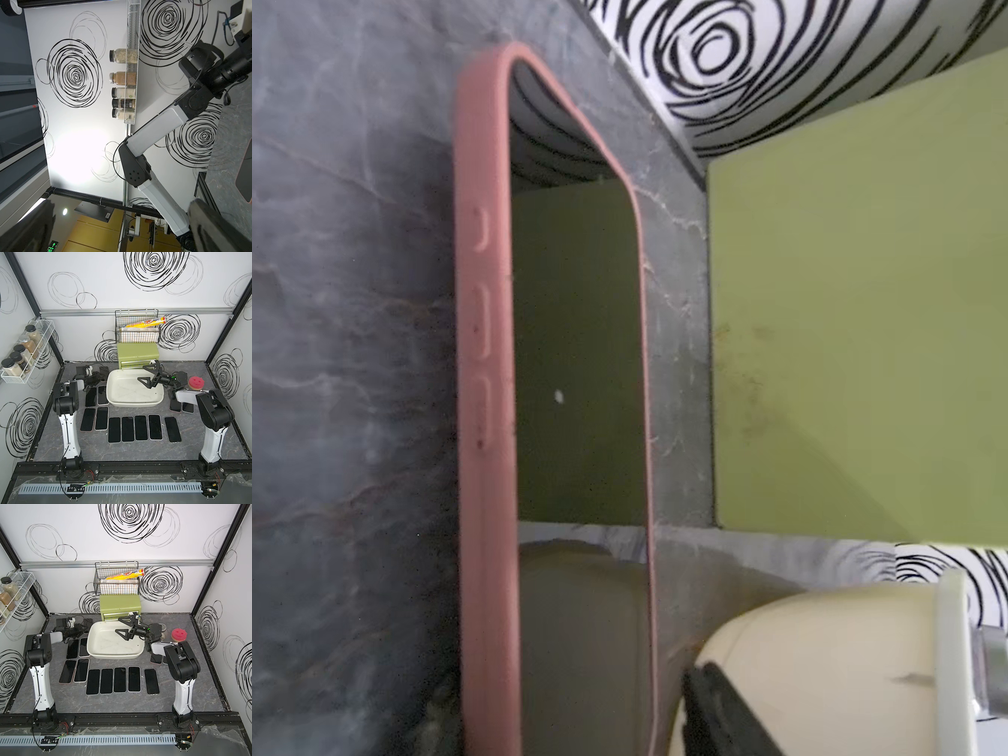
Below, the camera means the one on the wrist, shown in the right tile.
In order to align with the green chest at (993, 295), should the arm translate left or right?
right

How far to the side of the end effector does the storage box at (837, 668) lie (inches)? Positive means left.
-2.7

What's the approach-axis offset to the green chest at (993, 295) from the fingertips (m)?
0.094

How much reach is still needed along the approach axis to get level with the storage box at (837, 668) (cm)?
2.7

